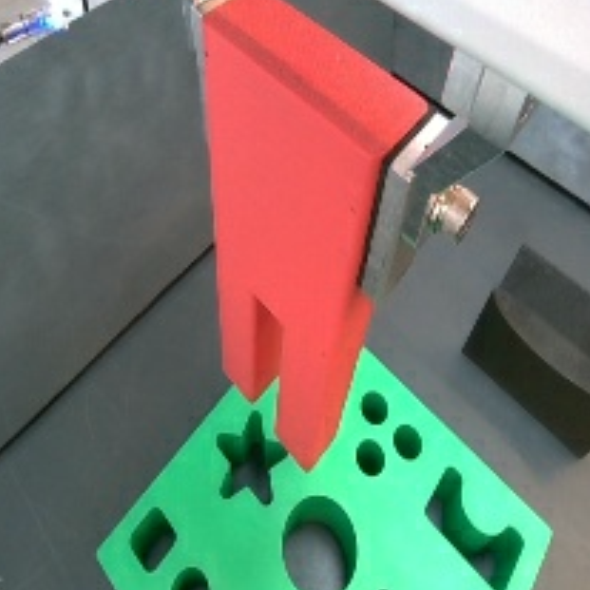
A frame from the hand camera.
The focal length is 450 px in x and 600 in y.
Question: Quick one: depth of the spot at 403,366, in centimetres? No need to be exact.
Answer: 44

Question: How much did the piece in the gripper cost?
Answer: The photo can't show its price.

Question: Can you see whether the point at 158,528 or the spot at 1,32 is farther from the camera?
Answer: spot at 1,32

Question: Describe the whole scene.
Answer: A gripper with metal jaws is holding a red block with a slot in its lower end. Below it, a green board with star, round and other shaped holes lies on a dark grey surface. A dark block with a curved face sits off to the right.

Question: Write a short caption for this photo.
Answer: A gripper holds a notched block above a board with shaped cutouts.

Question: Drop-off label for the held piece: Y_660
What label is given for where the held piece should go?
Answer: Y_660

